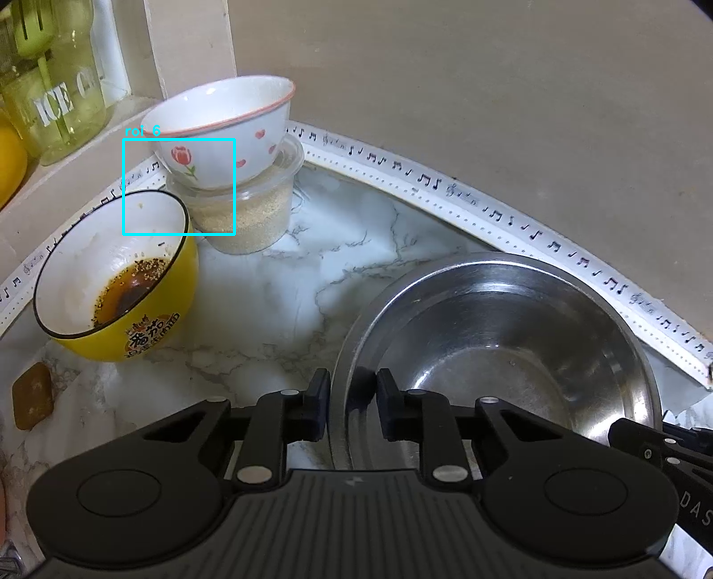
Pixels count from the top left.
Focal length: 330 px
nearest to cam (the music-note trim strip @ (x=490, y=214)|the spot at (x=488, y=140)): spot at (x=488, y=140)
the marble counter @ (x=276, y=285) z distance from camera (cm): 24
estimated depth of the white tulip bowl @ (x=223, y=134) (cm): 16
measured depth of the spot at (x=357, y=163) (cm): 24
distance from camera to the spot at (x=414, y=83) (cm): 17
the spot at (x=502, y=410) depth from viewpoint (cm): 8
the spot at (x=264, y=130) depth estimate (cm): 18
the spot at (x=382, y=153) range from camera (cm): 23
